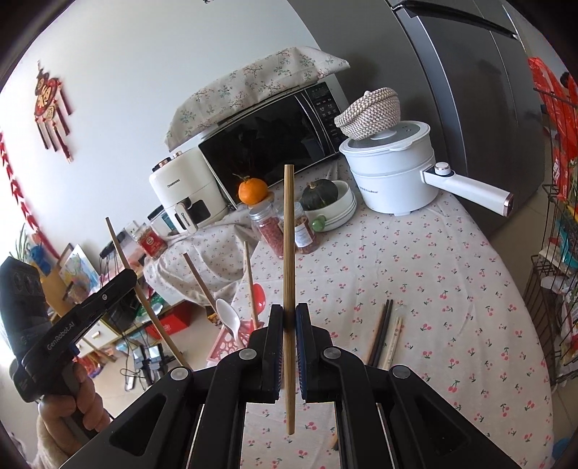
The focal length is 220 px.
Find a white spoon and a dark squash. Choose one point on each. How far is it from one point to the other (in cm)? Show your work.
White spoon: at (229, 318), depth: about 31.3 cm
Dark squash: at (320, 192), depth: about 53.8 cm
Offset across the image: about 29.7 cm
Depth offset = 53.8 - 31.3 = 22.5 cm
Total distance = sqrt(offset across the image^2 + depth offset^2) = sqrt(29.7^2 + 22.5^2) = 37.3 cm
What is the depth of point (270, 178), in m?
0.675
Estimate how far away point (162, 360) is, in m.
0.797
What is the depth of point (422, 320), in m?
0.280
